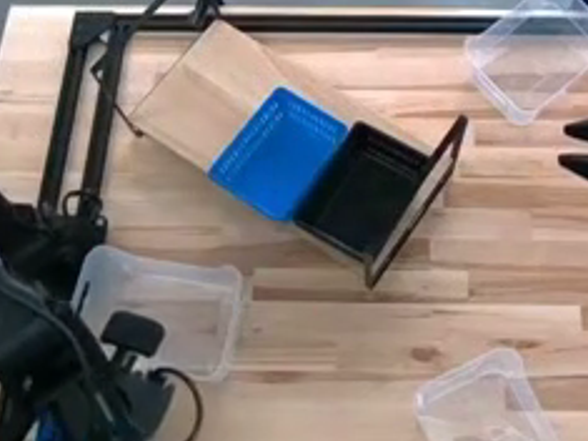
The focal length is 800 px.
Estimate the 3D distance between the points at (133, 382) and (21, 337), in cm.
16.5
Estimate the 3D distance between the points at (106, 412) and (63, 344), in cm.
7.4
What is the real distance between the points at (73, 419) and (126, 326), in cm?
18.6
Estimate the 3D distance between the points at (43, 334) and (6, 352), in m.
0.032
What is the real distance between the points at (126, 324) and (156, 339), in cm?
3.7
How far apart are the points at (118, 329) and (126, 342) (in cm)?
1.8
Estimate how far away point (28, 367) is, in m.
0.679
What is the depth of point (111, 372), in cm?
79.8
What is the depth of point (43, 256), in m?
0.908
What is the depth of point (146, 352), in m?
0.864
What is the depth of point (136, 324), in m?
0.877
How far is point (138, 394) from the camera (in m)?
0.807
